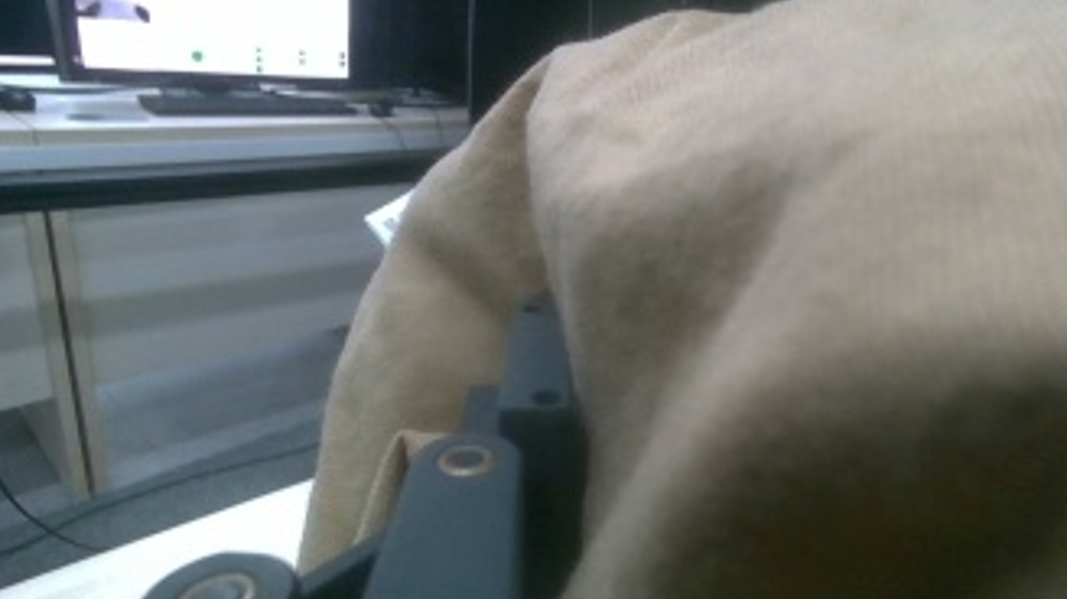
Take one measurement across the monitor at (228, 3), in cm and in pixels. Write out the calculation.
Actual size ≈ 62.0 cm
Endpoints: (56, 3), (352, 3)
Size in the image = 352 - 56 = 296 px
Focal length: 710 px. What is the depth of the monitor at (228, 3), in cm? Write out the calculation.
Depth = focal length × actual size / size in the image = 710 × 62.0 / 296 = 148.7 cm
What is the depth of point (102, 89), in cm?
144.4
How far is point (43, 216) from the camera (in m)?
1.176
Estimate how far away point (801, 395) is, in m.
0.056
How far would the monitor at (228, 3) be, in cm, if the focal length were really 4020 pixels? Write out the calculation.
Depth = focal length × actual size / size in the image = 4020 × 62.0 / 296 = 842.0 cm
